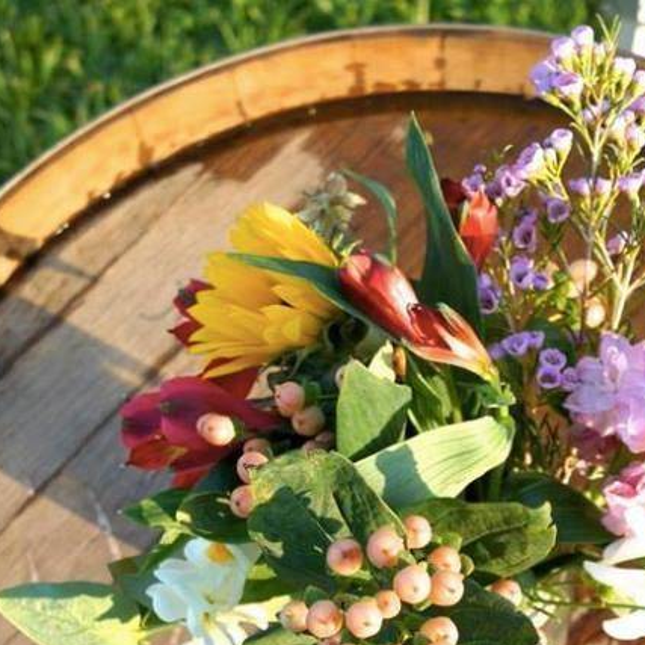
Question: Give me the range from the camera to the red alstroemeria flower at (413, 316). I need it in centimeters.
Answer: About 66.7 centimeters from the camera.

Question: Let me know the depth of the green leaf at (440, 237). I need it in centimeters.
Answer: About 71.8 centimeters.

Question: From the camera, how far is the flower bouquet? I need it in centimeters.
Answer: Somewhere near 68.4 centimeters.

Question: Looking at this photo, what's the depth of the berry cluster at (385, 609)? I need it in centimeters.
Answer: Its depth is about 65.2 centimeters.

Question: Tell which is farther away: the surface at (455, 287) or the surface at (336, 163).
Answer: Looks like the surface at (336, 163).

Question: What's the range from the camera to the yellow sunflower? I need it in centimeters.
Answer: Roughly 70.5 centimeters from the viewpoint.

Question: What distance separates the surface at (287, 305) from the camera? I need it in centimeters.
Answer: Somewhere near 70.6 centimeters.

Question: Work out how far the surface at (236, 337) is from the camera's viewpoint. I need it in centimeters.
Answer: It's roughly 70.7 centimeters from the lens.

